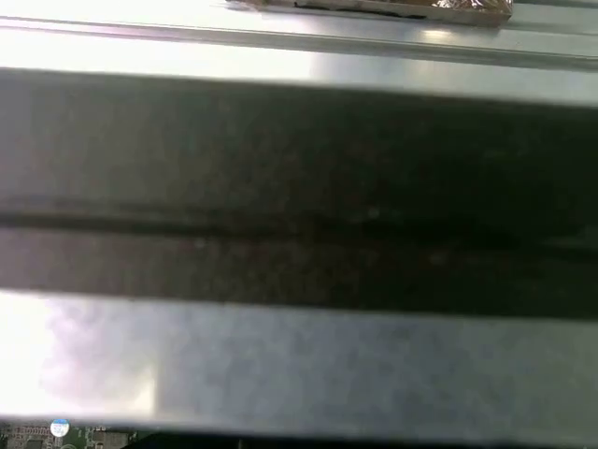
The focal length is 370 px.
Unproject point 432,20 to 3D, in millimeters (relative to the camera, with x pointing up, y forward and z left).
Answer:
(119, 209, -77)

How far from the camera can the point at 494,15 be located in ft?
0.662

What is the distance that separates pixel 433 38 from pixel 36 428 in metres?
0.275

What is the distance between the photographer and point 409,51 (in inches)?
8.18

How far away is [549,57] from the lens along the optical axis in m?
0.207

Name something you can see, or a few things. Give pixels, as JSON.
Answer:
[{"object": "case wall", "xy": [299, 235]}]

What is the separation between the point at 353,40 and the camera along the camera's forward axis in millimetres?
207

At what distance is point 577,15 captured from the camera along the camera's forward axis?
21.1 centimetres

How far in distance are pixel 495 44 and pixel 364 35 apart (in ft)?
0.245

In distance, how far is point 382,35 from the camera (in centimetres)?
20.7

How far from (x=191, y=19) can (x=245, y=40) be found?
0.032 metres

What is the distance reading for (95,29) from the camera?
0.203 metres

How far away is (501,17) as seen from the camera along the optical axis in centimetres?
20.2

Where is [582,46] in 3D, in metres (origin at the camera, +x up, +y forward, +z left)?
(0.104, 0.209, -0.162)
